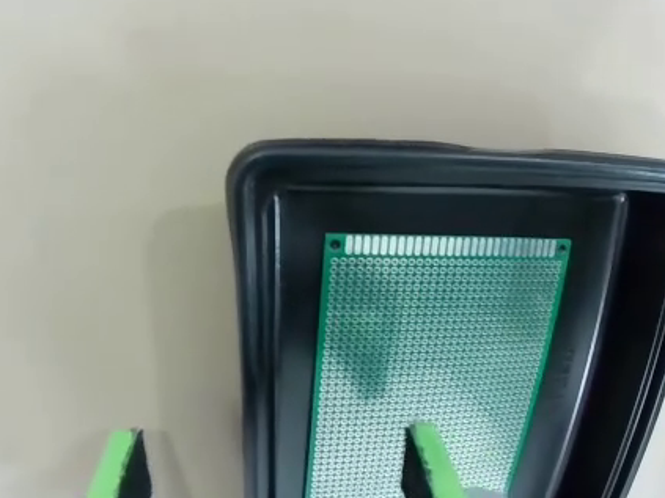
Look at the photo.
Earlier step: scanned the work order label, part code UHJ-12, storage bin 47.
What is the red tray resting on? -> The tray is black; it's on a light beige surface.
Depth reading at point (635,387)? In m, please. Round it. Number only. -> 0.17
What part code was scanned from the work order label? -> UHJ-12
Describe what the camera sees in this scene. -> A black plastic tray rests on a plain, light beige surface, with a green perforated circuit board lying inside it. The board has a row of silvery pads along its top edge. Two gripper fingertips with bright green parts reach in from the bottom of the view.
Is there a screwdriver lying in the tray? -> No, there isn't one.
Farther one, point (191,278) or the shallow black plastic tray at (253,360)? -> point (191,278)
